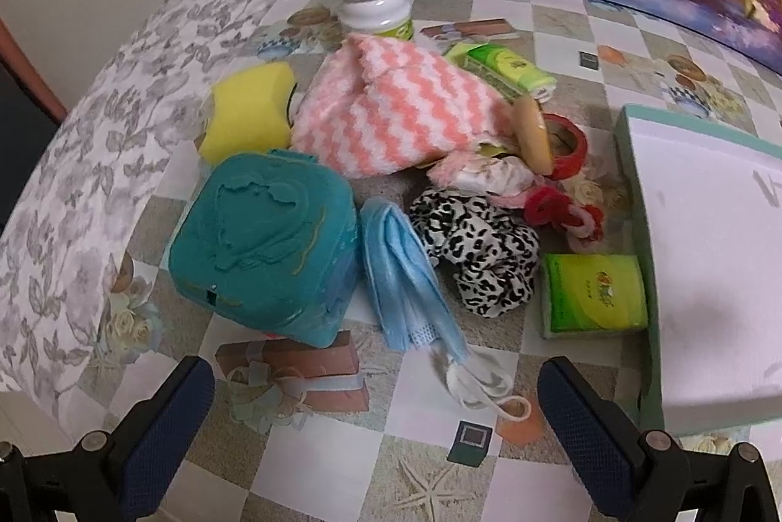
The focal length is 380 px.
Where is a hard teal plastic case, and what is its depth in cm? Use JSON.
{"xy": [263, 251], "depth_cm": 15.8}
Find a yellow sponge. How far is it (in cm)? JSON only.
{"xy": [250, 99], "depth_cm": 28.1}
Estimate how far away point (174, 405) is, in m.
0.078
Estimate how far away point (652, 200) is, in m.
0.221
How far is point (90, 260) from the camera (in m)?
0.288
